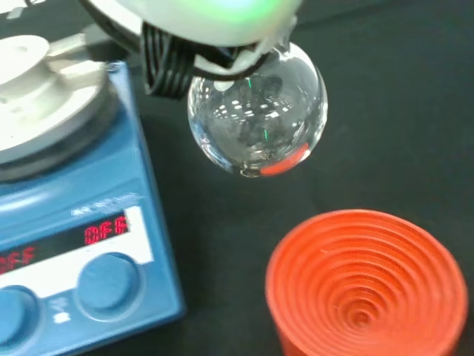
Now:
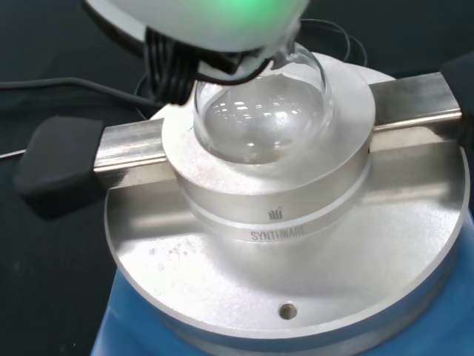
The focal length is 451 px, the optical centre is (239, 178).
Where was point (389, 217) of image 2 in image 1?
[69, 94]
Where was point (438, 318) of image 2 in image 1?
[107, 140]
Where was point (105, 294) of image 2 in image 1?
out of view
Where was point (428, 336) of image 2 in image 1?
[101, 147]
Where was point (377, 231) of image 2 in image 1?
[62, 99]
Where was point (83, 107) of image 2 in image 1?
out of view
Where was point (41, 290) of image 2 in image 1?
out of view
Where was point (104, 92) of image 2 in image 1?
out of view
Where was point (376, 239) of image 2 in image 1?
[61, 102]
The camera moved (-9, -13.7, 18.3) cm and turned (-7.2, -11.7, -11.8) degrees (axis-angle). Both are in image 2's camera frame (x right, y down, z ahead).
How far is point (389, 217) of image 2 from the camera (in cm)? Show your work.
Same point in image 1: (69, 94)
Lens distortion: small
Without the rotation = (69, 94) rotated by (7.2, 11.7, 11.8) degrees = (189, 16)
Disparity in y = 16 - 217 = -201 px
Pixels from centre = 16 - 178 = -162 px
Depth = (focal length * move down - pixels from centre * move ahead) / disparity = (451 * (-13.7) - (-162) * 18.3) / (-201) = (-6178.7 - (-2964.6)) / (-201) = -3214.1 / (-201) = 16.0 cm
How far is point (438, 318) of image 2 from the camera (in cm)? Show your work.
Same point in image 1: (107, 140)
Lens distortion: small
Without the rotation = (107, 140) rotated by (7.2, 11.7, 11.8) degrees = (216, 68)
Disparity in y = 68 - 318 = -250 px
Pixels from centre = 68 - 178 = -110 px
Depth = (focal length * move down - pixels from centre * move ahead) / disparity = (451 * (-13.7) - (-110) * 18.3) / (-250) = (-6178.7 - (-2013)) / (-250) = -4165.7 / (-250) = 16.7 cm
